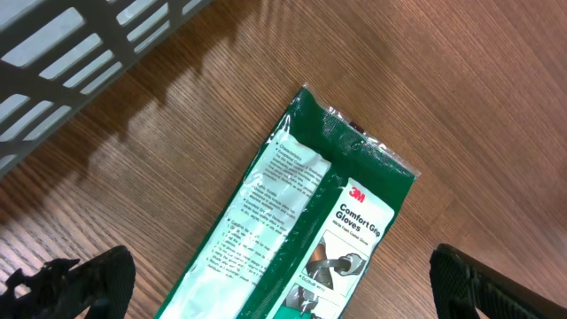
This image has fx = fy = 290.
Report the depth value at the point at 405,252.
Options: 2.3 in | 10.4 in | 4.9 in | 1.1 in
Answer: 10.4 in
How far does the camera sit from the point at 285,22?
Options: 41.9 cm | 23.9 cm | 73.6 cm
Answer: 23.9 cm
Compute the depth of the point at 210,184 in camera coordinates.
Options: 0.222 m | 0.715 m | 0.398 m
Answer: 0.222 m
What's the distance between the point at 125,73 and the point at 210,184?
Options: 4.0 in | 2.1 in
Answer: 4.0 in
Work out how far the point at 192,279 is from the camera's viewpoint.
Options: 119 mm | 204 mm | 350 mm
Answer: 204 mm
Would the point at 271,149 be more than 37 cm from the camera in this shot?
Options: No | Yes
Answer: No
